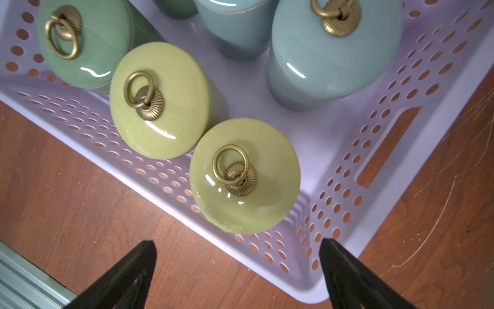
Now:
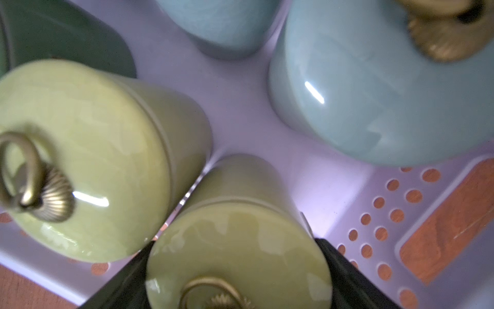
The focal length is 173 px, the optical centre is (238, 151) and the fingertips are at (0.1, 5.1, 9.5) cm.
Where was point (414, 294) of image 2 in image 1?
[361, 196]
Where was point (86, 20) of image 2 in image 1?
[152, 30]
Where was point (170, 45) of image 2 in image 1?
[203, 52]
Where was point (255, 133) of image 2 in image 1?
[259, 110]
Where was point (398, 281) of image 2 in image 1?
[354, 194]
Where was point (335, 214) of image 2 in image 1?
[319, 173]
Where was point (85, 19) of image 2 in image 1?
[152, 29]
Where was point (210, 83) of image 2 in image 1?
[228, 76]
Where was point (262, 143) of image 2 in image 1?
[264, 117]
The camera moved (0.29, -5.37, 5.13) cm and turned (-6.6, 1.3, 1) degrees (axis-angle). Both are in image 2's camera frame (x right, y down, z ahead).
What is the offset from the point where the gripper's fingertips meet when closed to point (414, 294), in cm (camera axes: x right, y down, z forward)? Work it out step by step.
Match in image 1: (361, 196)
Lens distortion: small
With the camera's turn undone = (361, 196) rotated by (6.6, -1.3, -1) degrees = (353, 173)
Shift in y = 173 - 294 = -121 px
Pixels from centre = 173 - 151 = 22 px
Depth = (focal length * move down - pixels from centre * move ahead) / shift = (173 * (-5.37) - 22 * 5.13) / (-121) = (-929.01 - 112.86) / (-121) = -1041.87 / (-121) = 8.6 cm
Right of the camera ≈ 8.7 cm
Down from the camera ≈ 6.6 cm
Offset = (right, down, depth) - fingertips = (8.7, 6.6, 8.6) - (0.1, 5.1, 9.5) = (8.6, 1.5, -0.9) cm
Would closing now pinch that exact spot? no
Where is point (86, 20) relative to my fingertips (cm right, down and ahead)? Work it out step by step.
Match in image 1: (152, 30)
Lens distortion: small
With the camera's turn undone = (152, 30) rotated by (6.6, -1.3, -1) degrees = (136, -2)
Shift in x = 136 - 86 = 50 px
Pixels from centre = 136 - 238 = -102 px
Depth = (focal length * move right - pixels from centre * move ahead) / shift = (173 * 0.29 - (-102) * 5.13) / 50 = (50.17 - (-523.26)) / 50 = 573.43 / 50 = 11.5 cm
Right of the camera ≈ -10.2 cm
Down from the camera ≈ -8.1 cm
Offset = (right, down, depth) - fingertips = (-10.2, -8.1, 11.5) - (0.1, 5.1, 9.5) = (-10.3, -13.2, 2.0) cm
Would closing now pinch that exact spot? no
